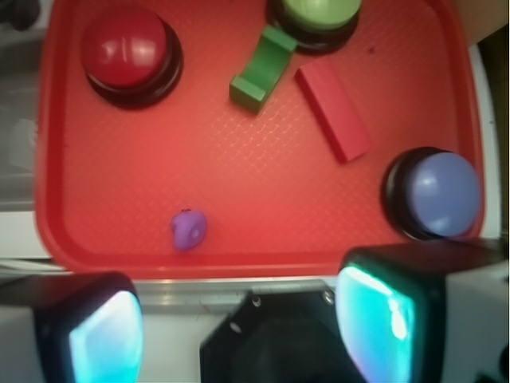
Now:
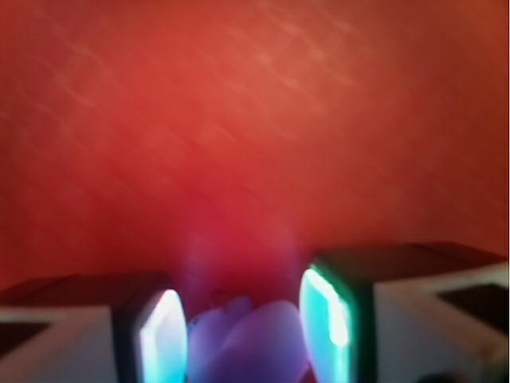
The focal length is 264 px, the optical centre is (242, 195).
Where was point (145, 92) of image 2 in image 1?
[158, 162]
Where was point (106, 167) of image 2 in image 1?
[144, 181]
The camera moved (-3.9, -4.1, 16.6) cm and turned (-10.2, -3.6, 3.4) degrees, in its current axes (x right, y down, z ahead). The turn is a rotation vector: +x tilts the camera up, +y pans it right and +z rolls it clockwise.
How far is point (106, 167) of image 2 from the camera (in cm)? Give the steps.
In image 1: (144, 181)
Lens distortion: small
Without the rotation = (144, 181) rotated by (10.2, 3.6, -3.4) degrees = (158, 139)
Parallax in x = 158 - 106 = 52 px
Pixels from centre = 158 - 242 = -84 px
Depth = (focal length × move right - pixels from centre × move ahead) / parallax = (264 × (-3.9) - (-84) × 16.6) / 52 = (-1029.6 - (-1394.4)) / 52 = 364.8 / 52 = 7.0 cm
